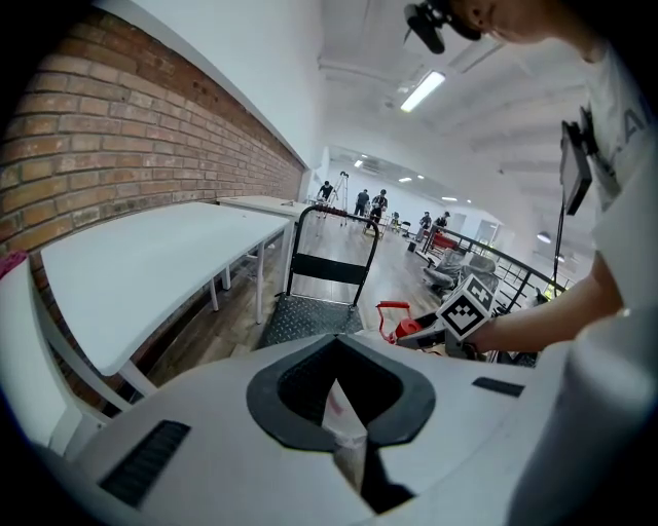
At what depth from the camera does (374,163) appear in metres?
4.455

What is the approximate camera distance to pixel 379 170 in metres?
4.549

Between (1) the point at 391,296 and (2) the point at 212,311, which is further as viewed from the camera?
(1) the point at 391,296

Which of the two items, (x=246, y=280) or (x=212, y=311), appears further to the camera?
(x=246, y=280)

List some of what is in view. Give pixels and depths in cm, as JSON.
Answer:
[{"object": "cart", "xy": [307, 318], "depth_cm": 93.8}]

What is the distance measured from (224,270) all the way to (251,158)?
99.8 centimetres

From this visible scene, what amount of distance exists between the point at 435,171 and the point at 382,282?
3348mm

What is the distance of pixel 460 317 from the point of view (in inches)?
7.95

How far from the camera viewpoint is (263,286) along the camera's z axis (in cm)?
139.0

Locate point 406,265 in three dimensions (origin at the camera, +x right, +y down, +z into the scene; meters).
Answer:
(1.560, 0.087, 3.043)

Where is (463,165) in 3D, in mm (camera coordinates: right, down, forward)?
(3468, -2526, 2967)

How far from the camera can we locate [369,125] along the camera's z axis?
285.1 cm

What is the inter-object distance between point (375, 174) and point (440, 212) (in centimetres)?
254.3

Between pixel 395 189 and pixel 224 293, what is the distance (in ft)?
17.696

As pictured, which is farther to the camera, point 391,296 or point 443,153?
point 443,153

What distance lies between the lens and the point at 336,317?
3.328 feet

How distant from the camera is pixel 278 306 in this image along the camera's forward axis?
0.964 meters

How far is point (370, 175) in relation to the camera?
4743 millimetres
